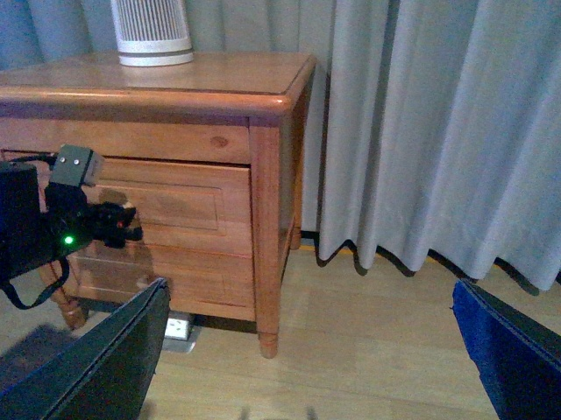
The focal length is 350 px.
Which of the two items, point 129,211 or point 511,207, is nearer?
point 129,211

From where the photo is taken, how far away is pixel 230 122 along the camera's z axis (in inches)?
16.52

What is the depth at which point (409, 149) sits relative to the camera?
30.71 inches

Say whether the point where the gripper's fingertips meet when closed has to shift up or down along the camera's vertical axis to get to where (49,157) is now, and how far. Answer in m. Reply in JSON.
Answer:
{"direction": "up", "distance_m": 0.082}

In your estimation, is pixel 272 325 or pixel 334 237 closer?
pixel 272 325

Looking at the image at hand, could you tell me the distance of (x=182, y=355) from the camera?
0.686 m

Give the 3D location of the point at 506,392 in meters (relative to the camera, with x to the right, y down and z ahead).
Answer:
(0.053, 0.042, 0.081)

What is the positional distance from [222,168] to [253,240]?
4.70 inches

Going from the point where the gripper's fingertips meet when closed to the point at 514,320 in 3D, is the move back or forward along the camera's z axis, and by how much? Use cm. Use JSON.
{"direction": "back", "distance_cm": 2.0}

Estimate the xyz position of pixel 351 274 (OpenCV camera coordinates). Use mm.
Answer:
(180, 154, 893)

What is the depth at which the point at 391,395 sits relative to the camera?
2.046 feet

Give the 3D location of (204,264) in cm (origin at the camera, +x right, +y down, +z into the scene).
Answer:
(-12.1, 8.1, 55.8)

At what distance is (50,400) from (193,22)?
810mm

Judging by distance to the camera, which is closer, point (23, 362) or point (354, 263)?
point (23, 362)

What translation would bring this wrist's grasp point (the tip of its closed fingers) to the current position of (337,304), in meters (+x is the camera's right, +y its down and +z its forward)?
(0.124, 0.186, 0.707)

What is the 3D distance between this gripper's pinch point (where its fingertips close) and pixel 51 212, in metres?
0.330

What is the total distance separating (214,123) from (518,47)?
56.5 centimetres

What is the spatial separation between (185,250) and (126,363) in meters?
0.484

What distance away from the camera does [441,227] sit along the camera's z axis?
0.864 metres

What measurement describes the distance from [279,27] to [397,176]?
419 mm

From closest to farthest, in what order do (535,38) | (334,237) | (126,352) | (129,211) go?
(126,352) → (129,211) → (535,38) → (334,237)

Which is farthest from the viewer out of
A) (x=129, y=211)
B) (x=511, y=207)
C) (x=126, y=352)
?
(x=511, y=207)

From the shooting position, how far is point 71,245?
346 mm

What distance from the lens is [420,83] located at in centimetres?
70.1

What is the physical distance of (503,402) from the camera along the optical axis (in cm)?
8.2

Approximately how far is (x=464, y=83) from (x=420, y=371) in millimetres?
551

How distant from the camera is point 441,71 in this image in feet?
2.233
